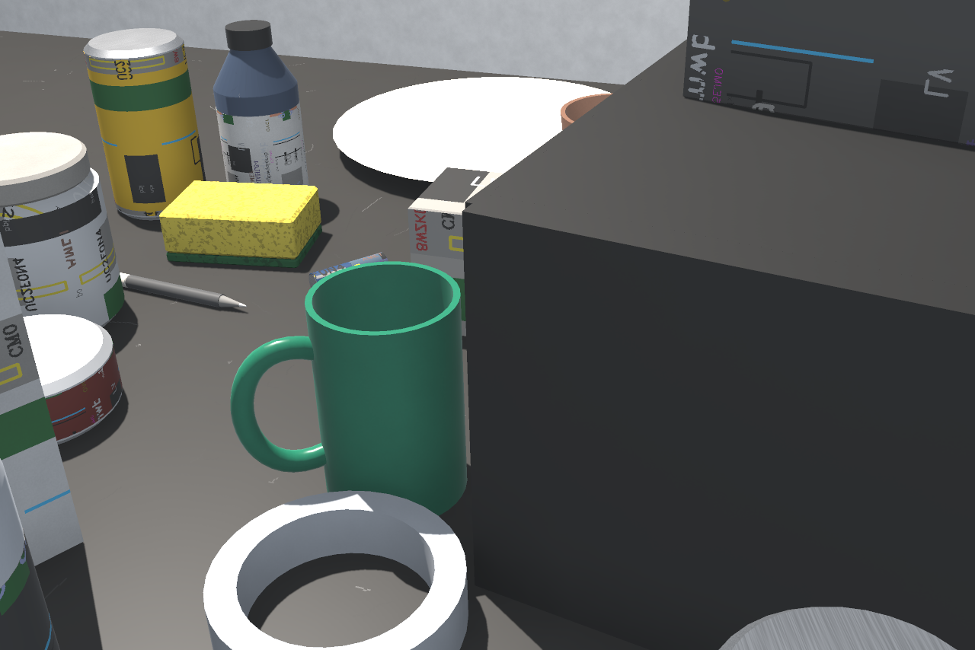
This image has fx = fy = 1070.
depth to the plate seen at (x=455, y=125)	91.7 cm
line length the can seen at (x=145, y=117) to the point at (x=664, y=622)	50.9 cm
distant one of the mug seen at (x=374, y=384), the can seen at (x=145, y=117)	the can
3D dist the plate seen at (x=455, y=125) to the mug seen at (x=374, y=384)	52.1 cm
